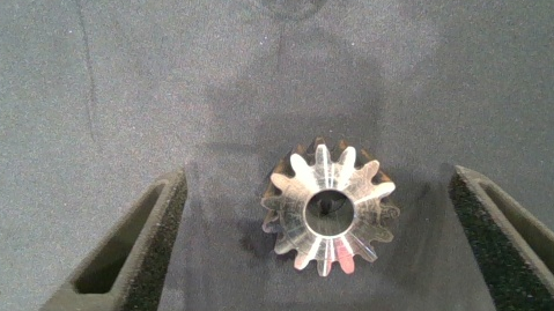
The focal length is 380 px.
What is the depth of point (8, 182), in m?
0.145
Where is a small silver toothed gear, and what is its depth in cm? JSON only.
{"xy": [331, 208], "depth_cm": 12.6}
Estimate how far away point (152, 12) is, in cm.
12.6
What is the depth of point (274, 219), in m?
0.127
